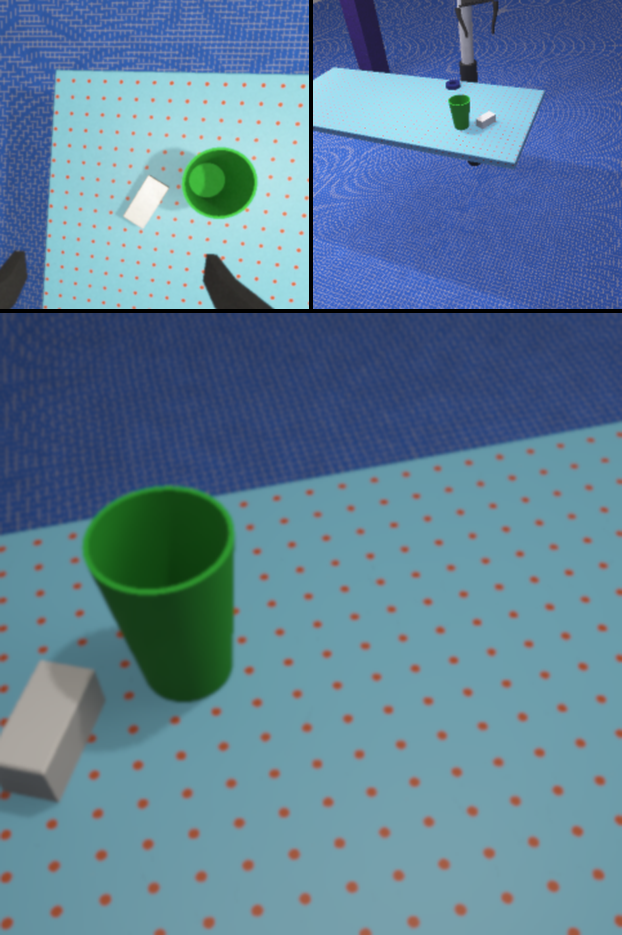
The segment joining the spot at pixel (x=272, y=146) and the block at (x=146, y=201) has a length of 8 inches.
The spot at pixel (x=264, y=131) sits 18 inches from the camera.
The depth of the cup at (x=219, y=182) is 18 inches.
